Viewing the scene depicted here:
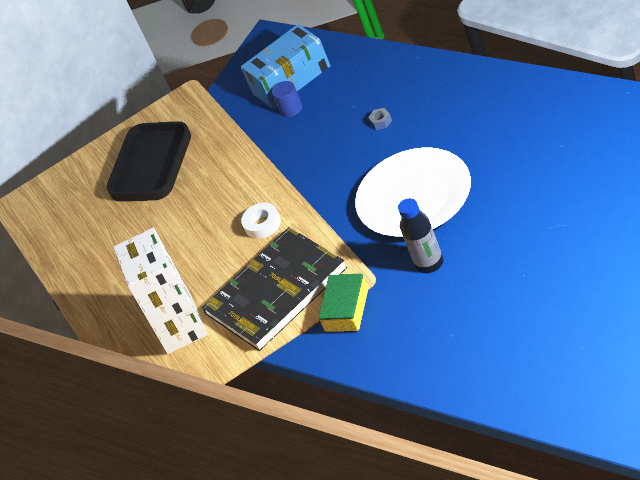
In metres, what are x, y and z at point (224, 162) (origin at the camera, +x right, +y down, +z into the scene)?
(-0.163, -0.132, 3.016)

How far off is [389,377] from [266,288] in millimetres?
278

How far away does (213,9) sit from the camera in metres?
4.162

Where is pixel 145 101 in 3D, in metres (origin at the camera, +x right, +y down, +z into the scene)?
(-0.352, -0.279, 3.560)

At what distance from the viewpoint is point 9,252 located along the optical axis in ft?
10.860

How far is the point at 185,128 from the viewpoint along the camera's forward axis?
10.087 feet

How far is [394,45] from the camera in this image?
3090mm

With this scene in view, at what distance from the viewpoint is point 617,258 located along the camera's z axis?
2623mm

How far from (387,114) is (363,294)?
15.32 inches

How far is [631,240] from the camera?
8.656 ft

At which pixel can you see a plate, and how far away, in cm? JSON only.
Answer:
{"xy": [414, 179], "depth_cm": 285.2}

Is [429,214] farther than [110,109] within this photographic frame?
No

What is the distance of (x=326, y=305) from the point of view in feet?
8.794

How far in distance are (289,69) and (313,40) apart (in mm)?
66

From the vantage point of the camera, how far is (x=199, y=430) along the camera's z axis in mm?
2145

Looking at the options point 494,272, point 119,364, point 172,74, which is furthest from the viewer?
point 172,74

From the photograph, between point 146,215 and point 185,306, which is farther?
point 146,215

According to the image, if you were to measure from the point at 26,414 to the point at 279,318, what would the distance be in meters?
0.471
